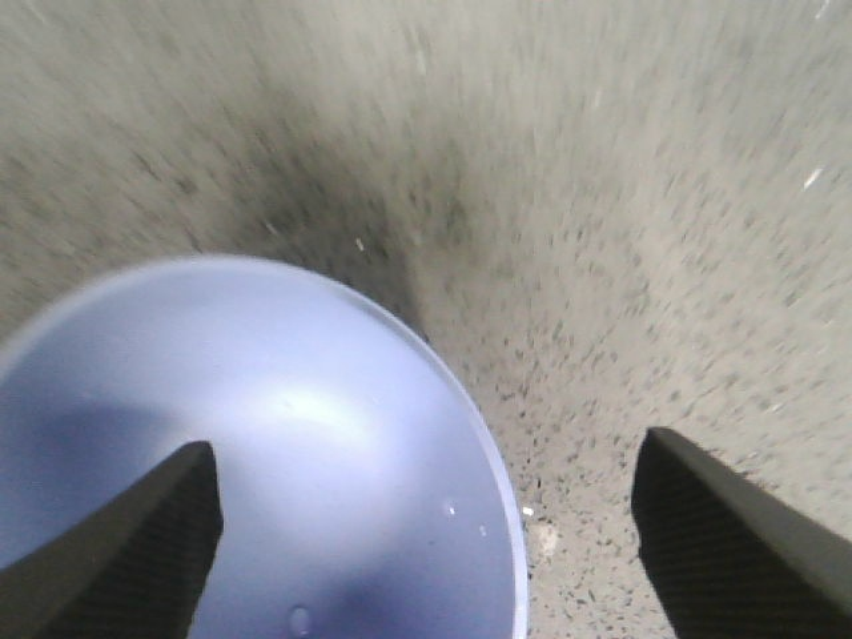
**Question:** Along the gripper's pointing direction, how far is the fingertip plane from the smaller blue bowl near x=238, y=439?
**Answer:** 3.6in

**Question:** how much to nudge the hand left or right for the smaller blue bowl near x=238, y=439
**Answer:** left by 2.5in

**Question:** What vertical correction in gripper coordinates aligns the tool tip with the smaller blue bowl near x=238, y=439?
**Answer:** down by 1.9in

